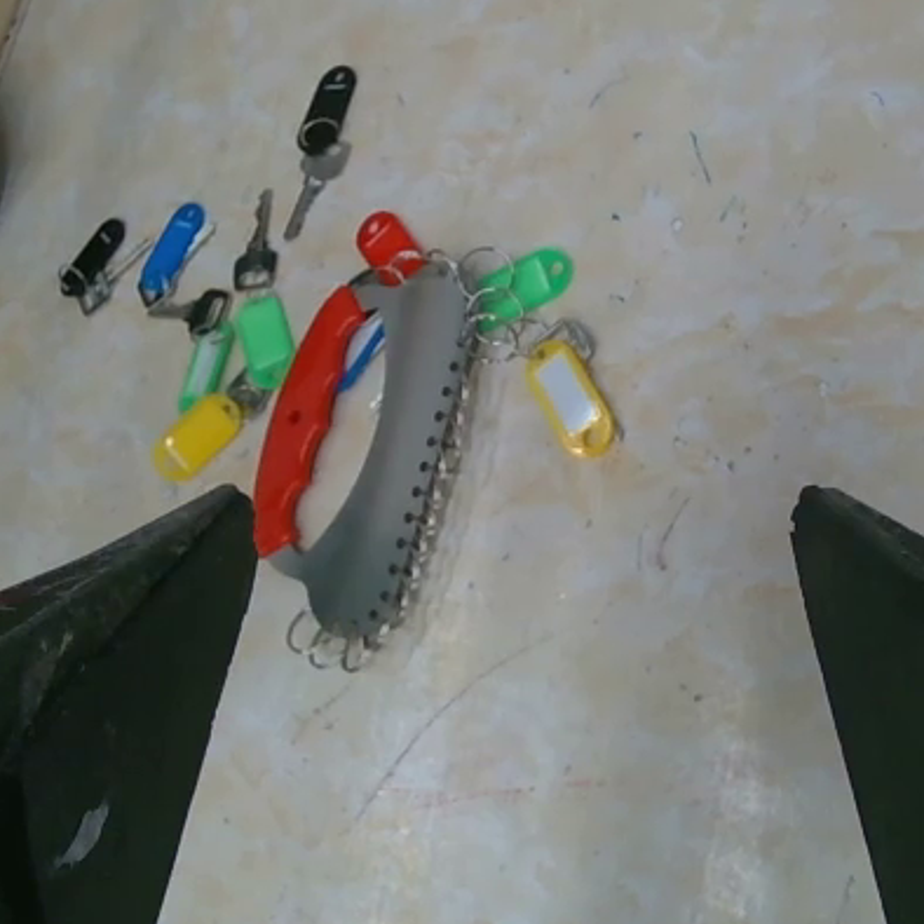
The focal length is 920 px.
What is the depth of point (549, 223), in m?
0.370
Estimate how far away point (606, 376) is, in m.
0.340
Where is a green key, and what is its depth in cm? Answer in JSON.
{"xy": [263, 327], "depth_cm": 41.3}
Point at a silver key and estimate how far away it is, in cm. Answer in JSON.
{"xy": [327, 167], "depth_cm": 43.0}
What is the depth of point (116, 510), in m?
0.426
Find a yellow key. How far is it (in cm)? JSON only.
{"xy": [571, 402], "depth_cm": 34.1}
